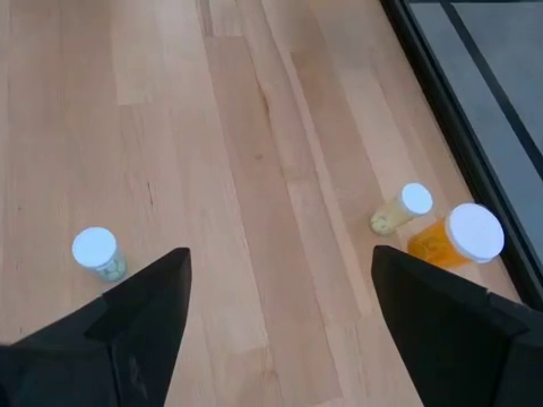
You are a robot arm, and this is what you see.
Say which is more distant from the camera: pixel (432,156) or pixel (286,327).
=> pixel (432,156)
Give the depth of pixel (269,41) relative to the camera. Use centimeters. Round it.
=> about 41 centimeters
Tell me: pixel (52,318) or pixel (301,265), which is nearer the camera?
=> pixel (52,318)
How far off is pixel (277,374) from whoever took this picture? Use centimeters. Round it.
=> about 28 centimeters
is pixel (494,263) closer than 18 centimeters to the camera
=> no
Calculate the distance from pixel (277,374) to pixel (432,156). Use centimeters. Round it.
=> about 28 centimeters
I'd like to know the distance between pixel (52,318) and pixel (301,265). Use centimeters. Round it.
=> about 20 centimeters
How far is pixel (286,327) located from pixel (269,41)? Use centimeters. Round it.
=> about 31 centimeters
